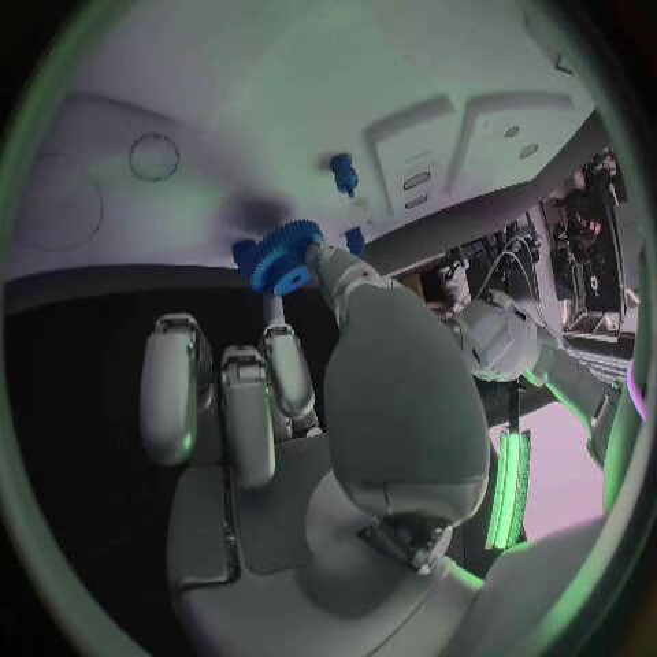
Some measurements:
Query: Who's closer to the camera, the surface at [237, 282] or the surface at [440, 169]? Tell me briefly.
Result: That would be the surface at [440, 169].
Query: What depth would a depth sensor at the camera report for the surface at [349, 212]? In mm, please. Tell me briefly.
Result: Depth: 165 mm.
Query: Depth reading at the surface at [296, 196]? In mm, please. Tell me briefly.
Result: That's 120 mm.
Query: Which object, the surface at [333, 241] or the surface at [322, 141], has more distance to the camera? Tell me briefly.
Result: That would be the surface at [333, 241].
